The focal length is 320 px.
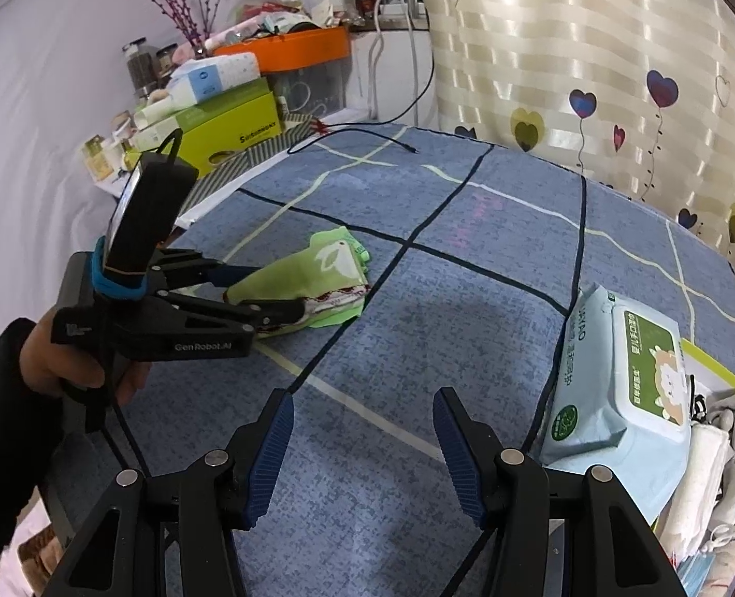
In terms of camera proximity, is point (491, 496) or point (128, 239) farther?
point (128, 239)

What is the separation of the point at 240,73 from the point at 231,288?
431mm

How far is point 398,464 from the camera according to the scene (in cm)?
17.8

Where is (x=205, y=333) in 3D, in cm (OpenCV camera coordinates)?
(-8.7, 1.8, 15.6)

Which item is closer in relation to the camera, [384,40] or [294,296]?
[294,296]

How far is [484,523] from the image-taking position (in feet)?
0.197

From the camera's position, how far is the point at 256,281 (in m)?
0.239

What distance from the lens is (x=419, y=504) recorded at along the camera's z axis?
0.161 metres

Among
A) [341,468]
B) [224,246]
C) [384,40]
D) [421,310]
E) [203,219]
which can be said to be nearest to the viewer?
[341,468]

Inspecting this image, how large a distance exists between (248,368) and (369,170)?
0.307 metres

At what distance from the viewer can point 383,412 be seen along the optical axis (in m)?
0.202

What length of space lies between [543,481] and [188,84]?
57.8 cm

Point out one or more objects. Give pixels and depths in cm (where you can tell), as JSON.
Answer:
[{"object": "orange-lidded bin", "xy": [284, 59], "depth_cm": 45.6}, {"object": "bedcover", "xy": [465, 281], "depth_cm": 26.8}, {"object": "green sock", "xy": [320, 277], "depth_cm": 24.0}, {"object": "face mask", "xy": [697, 478]}]

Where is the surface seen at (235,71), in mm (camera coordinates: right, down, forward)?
(-218, -386, 404)

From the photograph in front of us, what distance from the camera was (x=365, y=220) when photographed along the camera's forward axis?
1.098 ft

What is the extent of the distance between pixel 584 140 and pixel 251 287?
1.705 feet

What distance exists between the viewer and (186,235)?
35.4 cm

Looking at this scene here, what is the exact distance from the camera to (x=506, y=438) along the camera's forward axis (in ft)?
0.591
